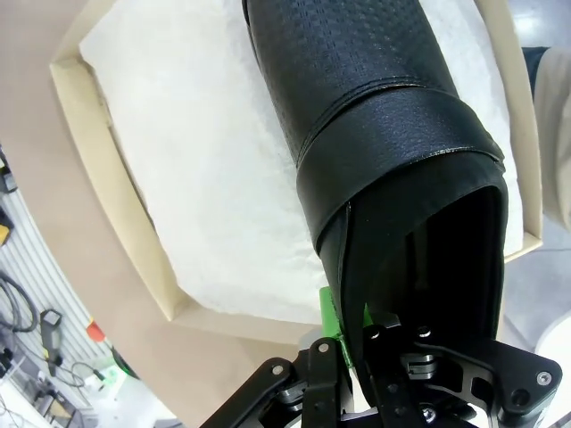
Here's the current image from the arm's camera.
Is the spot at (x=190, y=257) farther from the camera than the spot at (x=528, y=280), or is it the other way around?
the spot at (x=528, y=280)

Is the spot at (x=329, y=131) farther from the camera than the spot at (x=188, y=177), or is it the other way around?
the spot at (x=188, y=177)

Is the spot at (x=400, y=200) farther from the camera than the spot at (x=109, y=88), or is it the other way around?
the spot at (x=109, y=88)

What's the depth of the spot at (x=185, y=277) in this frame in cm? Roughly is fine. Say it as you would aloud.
thirty-six centimetres

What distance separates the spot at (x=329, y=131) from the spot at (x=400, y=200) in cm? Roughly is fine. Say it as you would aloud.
three centimetres

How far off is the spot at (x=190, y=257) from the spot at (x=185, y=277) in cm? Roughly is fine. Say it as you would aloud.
three centimetres

